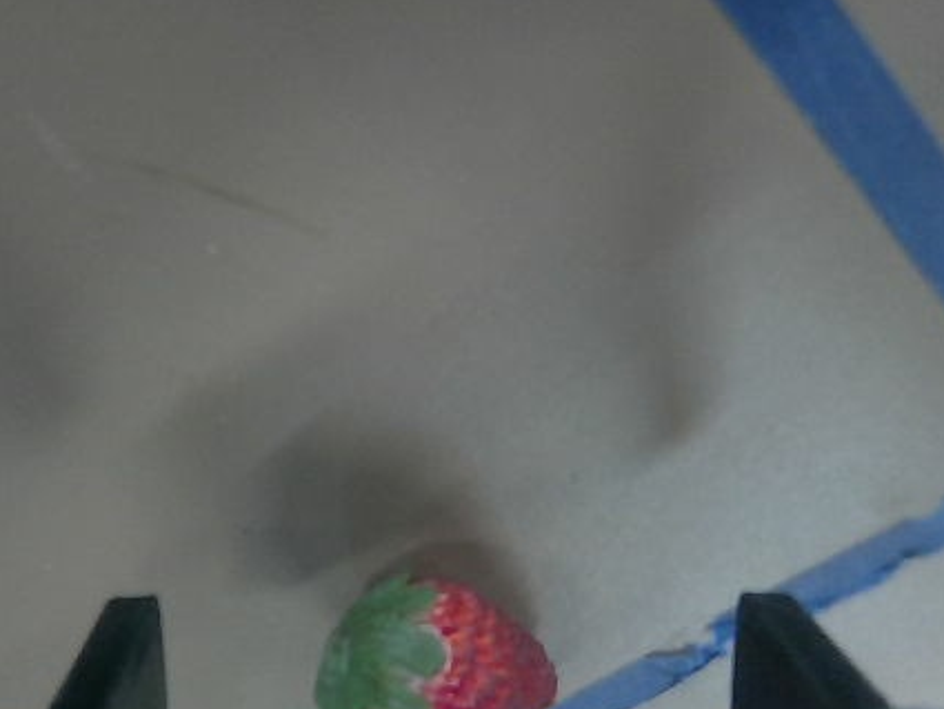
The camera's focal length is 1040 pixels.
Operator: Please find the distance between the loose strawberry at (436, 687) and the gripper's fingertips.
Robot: 1.4 centimetres
